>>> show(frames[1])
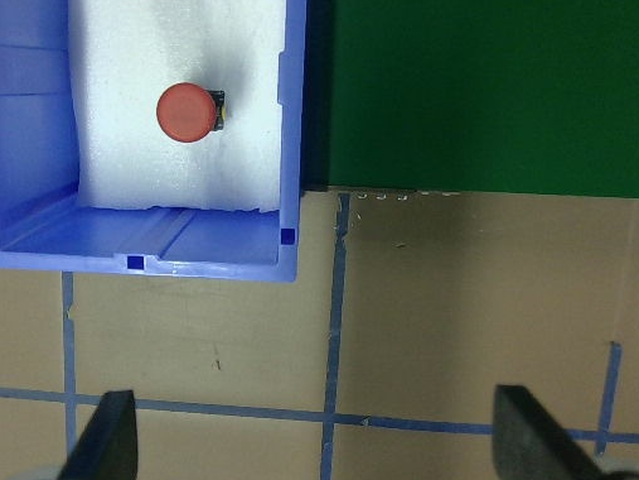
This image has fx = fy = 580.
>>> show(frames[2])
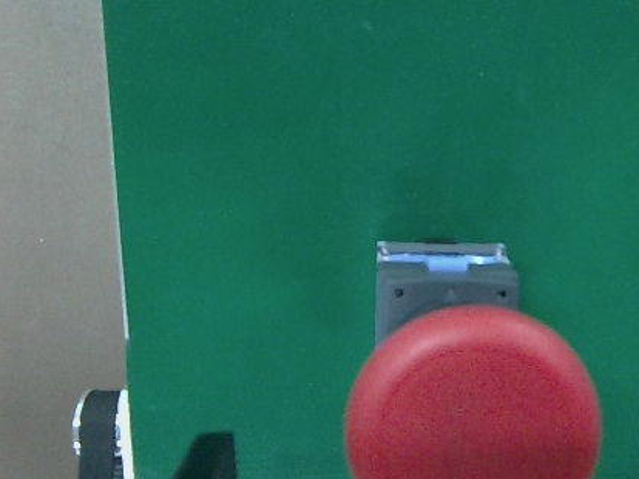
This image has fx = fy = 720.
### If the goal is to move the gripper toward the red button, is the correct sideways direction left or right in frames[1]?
left

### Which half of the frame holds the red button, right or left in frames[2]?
right

